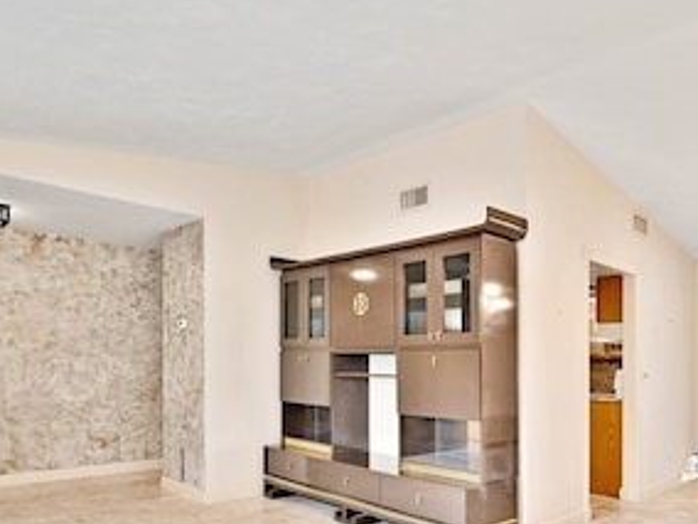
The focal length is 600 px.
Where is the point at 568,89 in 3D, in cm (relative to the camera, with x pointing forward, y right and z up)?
(403, 149, 111)

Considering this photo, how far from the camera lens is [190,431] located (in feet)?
18.7

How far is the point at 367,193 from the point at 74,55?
258cm

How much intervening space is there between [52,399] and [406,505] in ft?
13.8

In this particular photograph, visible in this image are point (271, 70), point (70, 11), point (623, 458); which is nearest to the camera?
point (70, 11)

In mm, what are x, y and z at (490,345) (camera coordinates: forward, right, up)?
(3956, 992, -590)

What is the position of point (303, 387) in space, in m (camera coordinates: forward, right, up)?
(5.55, -0.38, -1.20)

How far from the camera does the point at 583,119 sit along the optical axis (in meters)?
4.36

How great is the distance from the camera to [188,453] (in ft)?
18.6

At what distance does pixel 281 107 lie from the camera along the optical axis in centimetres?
441

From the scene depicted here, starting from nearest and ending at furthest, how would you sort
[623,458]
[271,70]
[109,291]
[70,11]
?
[70,11], [271,70], [623,458], [109,291]

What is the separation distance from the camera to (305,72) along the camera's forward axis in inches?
153

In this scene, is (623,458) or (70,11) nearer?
(70,11)

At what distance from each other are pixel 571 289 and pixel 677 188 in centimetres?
142

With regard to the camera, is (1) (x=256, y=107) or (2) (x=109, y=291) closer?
(1) (x=256, y=107)

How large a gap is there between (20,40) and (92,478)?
474cm

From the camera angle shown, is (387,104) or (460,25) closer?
(460,25)

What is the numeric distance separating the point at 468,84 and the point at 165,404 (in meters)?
4.27

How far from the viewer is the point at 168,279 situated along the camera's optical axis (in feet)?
20.9

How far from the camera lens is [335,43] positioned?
11.4 feet

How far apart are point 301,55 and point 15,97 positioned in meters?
1.78

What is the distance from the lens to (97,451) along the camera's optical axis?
667 cm

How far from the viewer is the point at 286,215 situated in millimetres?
6179
